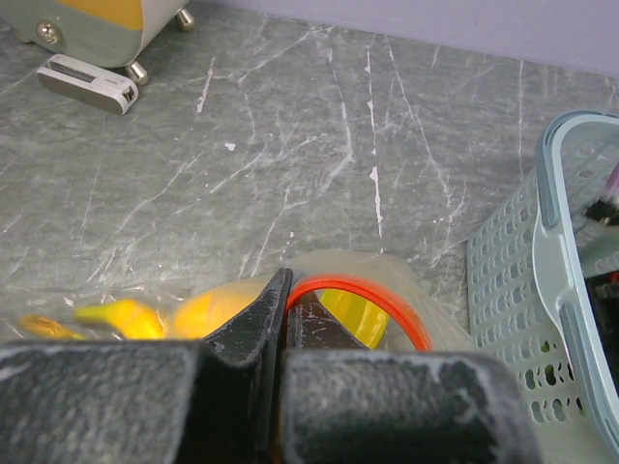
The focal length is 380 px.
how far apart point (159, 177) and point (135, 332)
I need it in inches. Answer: approx. 7.1 in
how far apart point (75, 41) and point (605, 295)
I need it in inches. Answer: approx. 22.1 in
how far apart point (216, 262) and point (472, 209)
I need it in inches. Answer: approx. 12.4 in
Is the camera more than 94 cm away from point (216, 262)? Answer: no
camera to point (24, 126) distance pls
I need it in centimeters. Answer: approx. 41.7 cm
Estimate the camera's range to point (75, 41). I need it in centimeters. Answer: approx. 41.9 cm
